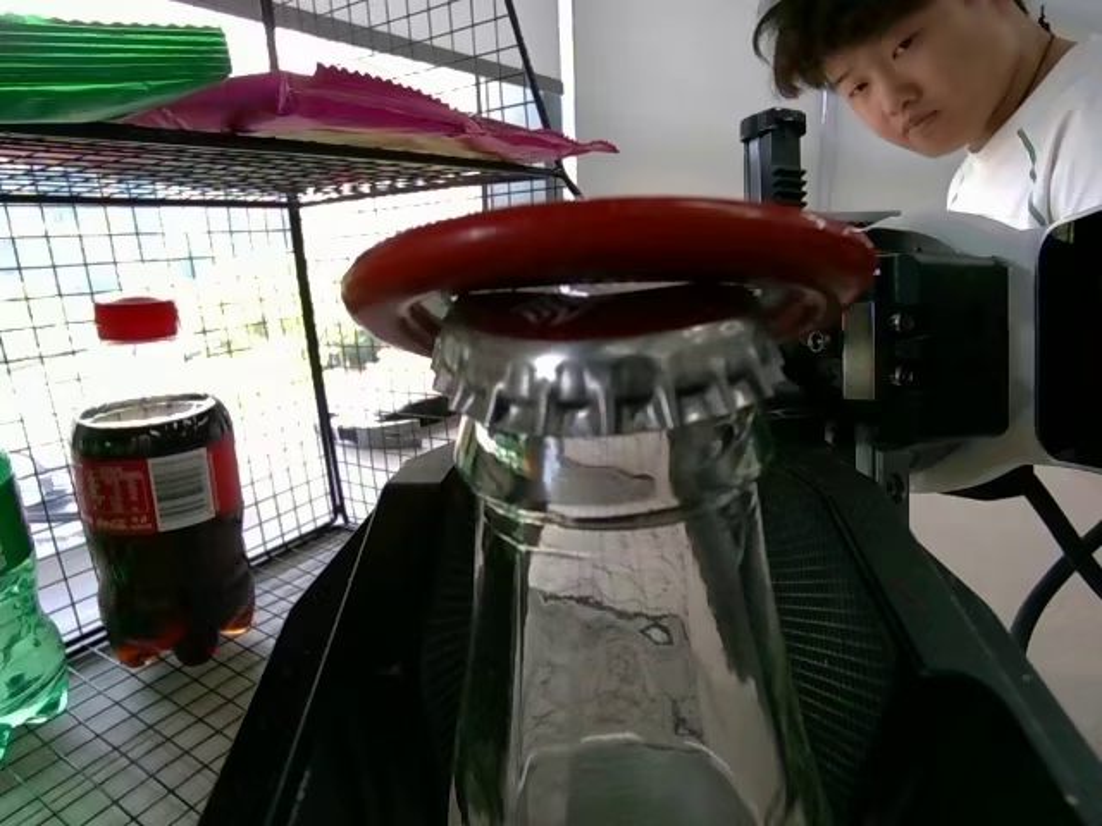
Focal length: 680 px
| the bottle located at <155, 460> maximum length | 0.157 m. |
